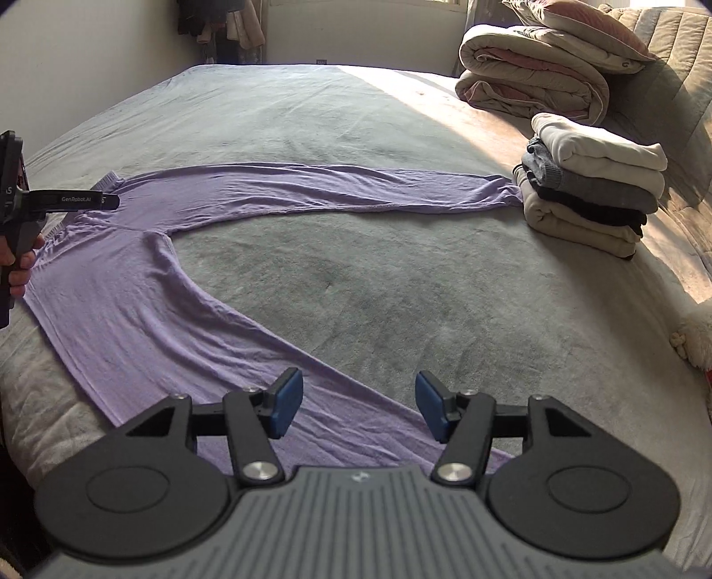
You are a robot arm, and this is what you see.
closer: point [72, 305] or point [471, 84]:
point [72, 305]
estimated 3D distance, point [110, 92] to point [358, 229]:
88.0 in
depth reading for point [110, 92]:
53.5 in
nearer item, point [100, 456] vs point [402, 286]:
point [100, 456]
camera-to-point [358, 449] distance:
8.0 in
